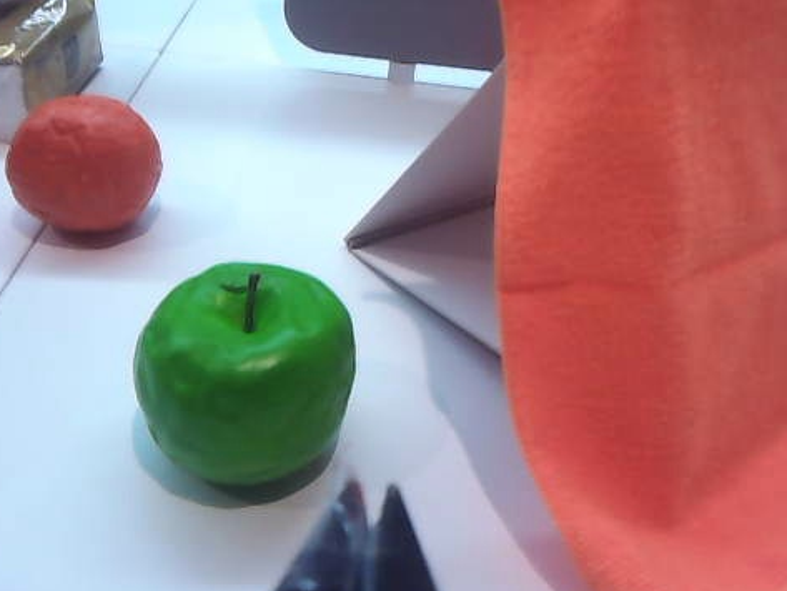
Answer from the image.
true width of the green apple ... 0.078 meters
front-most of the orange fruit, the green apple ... The green apple
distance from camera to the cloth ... 0.268 meters
